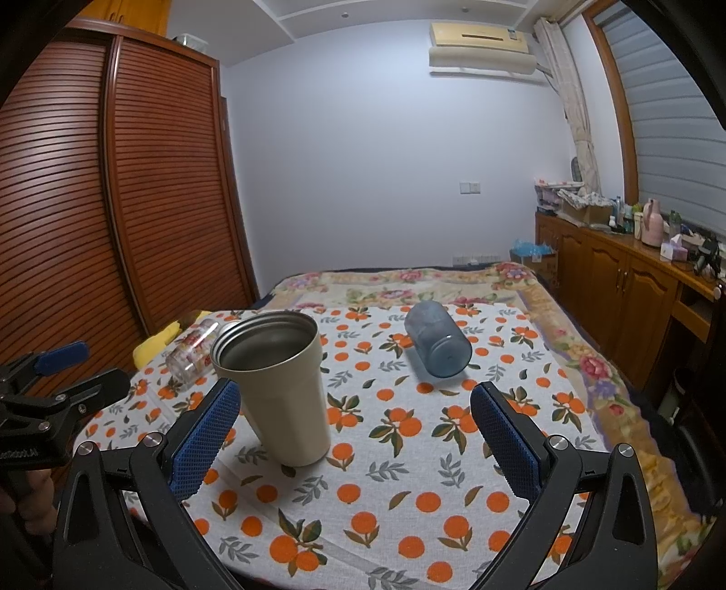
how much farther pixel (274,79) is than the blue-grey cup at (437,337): 57.9 in
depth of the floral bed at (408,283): 54.1 in
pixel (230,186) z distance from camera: 51.3 in
